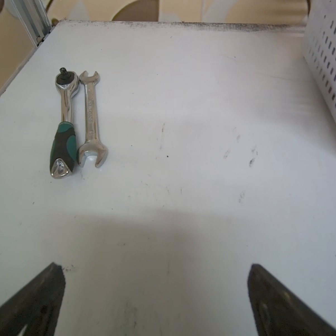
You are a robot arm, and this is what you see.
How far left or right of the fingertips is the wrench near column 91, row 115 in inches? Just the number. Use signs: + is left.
2.9
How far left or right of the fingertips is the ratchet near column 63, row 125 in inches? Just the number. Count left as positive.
4.0
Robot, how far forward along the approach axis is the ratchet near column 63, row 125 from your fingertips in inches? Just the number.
5.6
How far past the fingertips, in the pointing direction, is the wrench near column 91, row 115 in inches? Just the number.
6.3
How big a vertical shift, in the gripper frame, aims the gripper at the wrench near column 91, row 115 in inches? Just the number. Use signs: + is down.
-1.5
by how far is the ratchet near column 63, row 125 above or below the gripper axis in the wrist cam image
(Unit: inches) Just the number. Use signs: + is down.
-1.3
